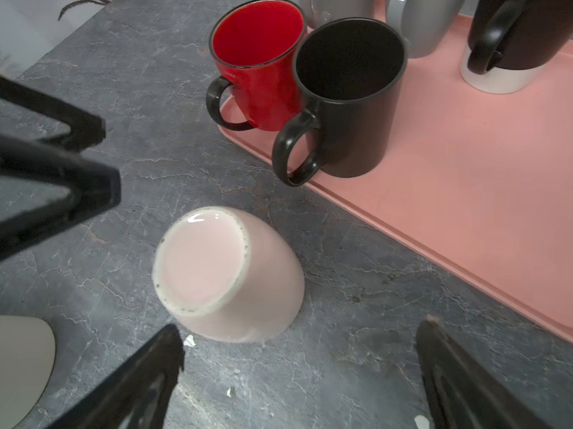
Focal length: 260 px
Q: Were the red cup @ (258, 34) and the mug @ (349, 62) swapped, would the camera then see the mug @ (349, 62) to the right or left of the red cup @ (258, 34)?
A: left
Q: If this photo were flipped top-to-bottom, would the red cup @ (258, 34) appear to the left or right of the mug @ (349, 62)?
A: left
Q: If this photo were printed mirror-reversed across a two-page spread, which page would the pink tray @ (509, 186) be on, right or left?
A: left
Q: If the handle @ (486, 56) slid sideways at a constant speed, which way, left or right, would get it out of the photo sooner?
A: right
